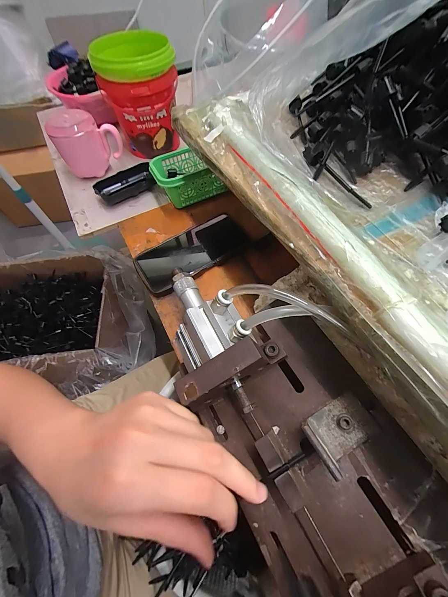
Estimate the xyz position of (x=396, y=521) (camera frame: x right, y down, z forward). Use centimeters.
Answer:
(12.5, 16.2, 17.7)

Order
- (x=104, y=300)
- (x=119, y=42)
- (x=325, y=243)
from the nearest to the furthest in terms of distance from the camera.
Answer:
(x=325, y=243), (x=119, y=42), (x=104, y=300)

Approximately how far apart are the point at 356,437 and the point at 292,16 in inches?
19.93

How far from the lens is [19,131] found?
2.549 feet

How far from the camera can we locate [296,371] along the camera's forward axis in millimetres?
233

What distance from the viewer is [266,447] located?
0.628 ft

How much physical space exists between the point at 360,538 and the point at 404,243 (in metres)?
0.223

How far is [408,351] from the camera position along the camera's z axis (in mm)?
142

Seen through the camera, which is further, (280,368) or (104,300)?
(104,300)

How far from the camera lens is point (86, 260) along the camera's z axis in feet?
2.420

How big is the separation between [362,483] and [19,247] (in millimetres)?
1792

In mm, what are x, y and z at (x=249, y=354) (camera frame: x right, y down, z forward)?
(19, 41, 182)

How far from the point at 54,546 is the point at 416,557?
1.059 feet

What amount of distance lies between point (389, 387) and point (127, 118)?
0.556 meters

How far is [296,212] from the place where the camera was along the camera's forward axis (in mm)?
197

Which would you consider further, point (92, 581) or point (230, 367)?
point (92, 581)

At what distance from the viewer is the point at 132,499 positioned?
12.1 cm

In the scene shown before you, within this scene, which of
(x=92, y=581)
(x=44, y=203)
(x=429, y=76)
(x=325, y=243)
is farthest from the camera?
(x=44, y=203)

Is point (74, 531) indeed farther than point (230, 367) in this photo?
Yes

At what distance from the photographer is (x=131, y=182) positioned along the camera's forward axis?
0.455 meters

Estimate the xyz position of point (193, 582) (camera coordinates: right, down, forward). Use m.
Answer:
(-0.040, 0.376, 0.324)

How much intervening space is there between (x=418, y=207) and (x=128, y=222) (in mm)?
388

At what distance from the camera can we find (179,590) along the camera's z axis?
0.322m
